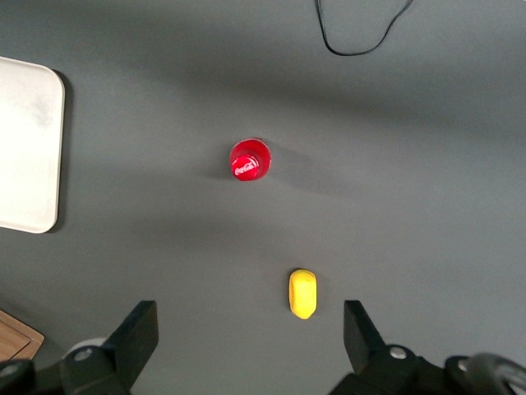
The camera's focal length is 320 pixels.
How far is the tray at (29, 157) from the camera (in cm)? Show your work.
Actual size ≈ 27.0 cm
Edge pixels: (32, 63), (32, 232)
Size in the image = 232 - 63 = 169 px
Distance = focal length · actual size / size in the image = 320 · 27.0 / 169 = 51.1 cm
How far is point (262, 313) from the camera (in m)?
0.56
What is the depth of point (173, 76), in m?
0.48
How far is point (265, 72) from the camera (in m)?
0.47
